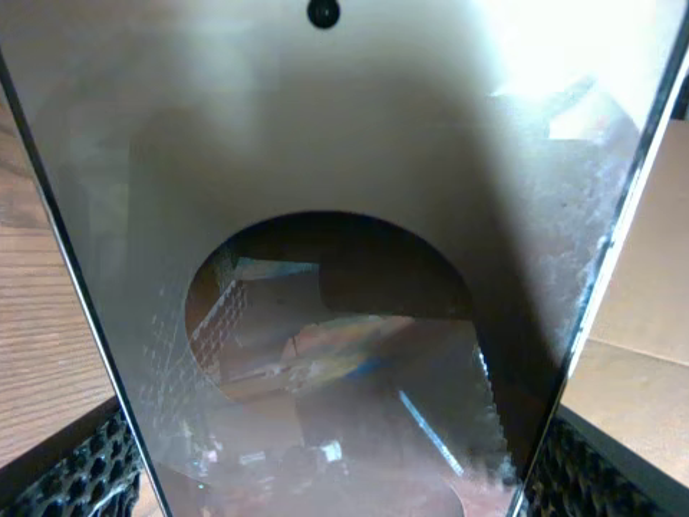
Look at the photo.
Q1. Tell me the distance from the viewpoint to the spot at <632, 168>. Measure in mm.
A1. 65mm

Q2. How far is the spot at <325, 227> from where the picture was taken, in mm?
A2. 72mm

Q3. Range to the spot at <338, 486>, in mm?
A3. 99mm

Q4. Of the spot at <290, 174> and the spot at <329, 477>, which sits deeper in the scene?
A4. the spot at <329, 477>

